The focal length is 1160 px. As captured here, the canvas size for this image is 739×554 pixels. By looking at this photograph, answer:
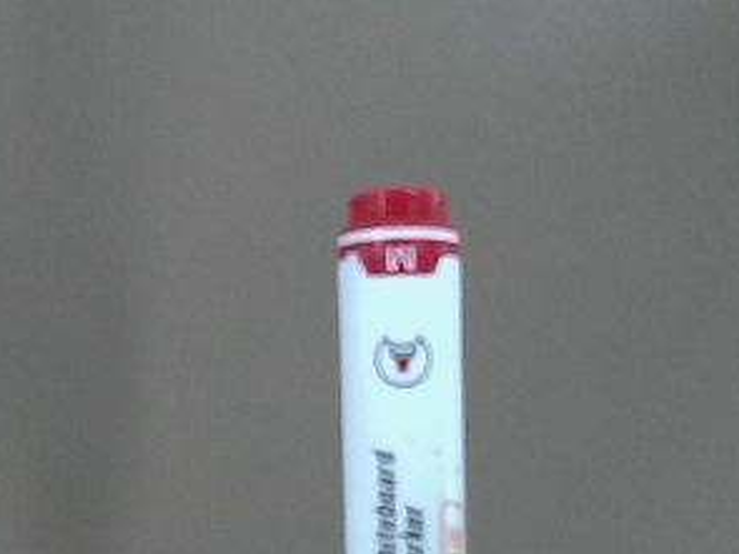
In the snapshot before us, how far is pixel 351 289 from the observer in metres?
0.126

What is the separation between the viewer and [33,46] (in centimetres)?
26.9

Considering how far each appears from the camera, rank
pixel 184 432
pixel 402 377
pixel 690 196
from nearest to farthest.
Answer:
pixel 402 377
pixel 184 432
pixel 690 196

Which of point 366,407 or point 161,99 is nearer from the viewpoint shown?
point 366,407

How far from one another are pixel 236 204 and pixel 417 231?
0.488 ft

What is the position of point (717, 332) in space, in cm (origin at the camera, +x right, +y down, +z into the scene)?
(8.2, 1.3, 27.8)

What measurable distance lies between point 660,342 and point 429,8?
95 millimetres

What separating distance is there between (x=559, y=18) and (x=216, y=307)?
0.347 ft

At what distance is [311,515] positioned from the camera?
0.261 meters

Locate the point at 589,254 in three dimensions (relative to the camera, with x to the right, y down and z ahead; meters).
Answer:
(0.052, -0.005, 0.277)

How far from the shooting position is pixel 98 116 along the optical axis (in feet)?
0.881

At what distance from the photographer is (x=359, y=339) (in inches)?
4.93

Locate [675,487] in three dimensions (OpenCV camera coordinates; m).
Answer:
(0.072, 0.049, 0.272)

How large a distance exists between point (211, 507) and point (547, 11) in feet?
0.460

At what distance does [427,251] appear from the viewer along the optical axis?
0.412 ft

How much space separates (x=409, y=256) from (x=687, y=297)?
0.554 feet

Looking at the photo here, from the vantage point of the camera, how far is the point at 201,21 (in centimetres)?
27.4

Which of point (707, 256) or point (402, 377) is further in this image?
point (707, 256)

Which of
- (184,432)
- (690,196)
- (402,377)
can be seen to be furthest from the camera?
(690,196)

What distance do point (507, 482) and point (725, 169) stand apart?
0.091 metres

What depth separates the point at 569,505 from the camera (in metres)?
0.268

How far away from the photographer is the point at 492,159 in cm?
27.7

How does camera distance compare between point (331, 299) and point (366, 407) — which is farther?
point (331, 299)
